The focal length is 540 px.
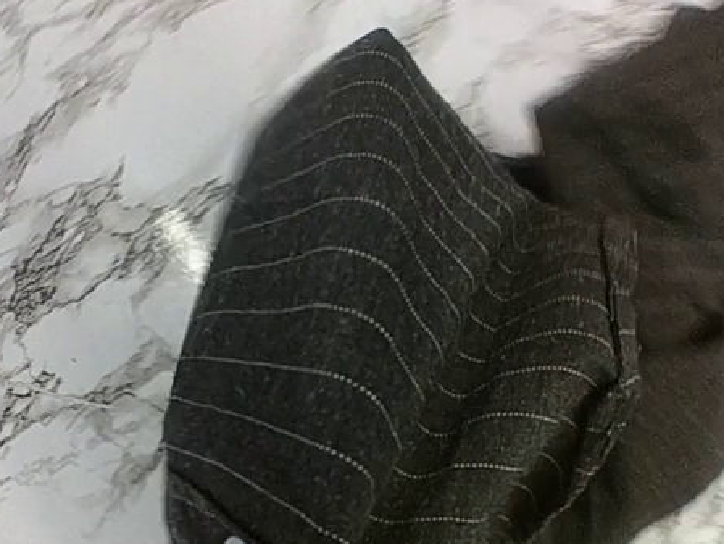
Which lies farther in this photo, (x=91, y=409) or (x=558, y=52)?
(x=558, y=52)

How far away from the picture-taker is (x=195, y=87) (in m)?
0.258

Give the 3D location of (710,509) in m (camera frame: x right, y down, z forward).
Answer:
(0.219, 0.140, 0.268)

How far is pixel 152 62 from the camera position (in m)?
0.257

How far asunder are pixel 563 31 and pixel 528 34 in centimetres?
3.0

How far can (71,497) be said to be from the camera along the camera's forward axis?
203 millimetres

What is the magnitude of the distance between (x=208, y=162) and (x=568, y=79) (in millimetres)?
221

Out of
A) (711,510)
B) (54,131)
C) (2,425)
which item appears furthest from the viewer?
(711,510)

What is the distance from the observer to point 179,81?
257 millimetres

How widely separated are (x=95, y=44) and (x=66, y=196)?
0.090m

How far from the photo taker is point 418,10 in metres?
0.297

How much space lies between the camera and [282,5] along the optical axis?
280 millimetres

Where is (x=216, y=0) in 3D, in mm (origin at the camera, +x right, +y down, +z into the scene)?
(-78, -153, 273)

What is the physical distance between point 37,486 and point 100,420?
1.78 inches

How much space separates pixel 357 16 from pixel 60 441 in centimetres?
26.8

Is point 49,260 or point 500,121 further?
point 500,121

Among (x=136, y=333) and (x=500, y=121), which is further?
(x=500, y=121)

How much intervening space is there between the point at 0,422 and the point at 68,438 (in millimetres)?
36

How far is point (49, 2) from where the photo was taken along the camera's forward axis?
0.833ft

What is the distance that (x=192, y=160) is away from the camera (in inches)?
9.82

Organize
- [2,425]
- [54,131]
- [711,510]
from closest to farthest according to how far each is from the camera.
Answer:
[2,425] → [54,131] → [711,510]

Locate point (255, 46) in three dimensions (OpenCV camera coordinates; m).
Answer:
(-0.055, -0.121, 0.270)

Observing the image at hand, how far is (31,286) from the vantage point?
0.220 meters
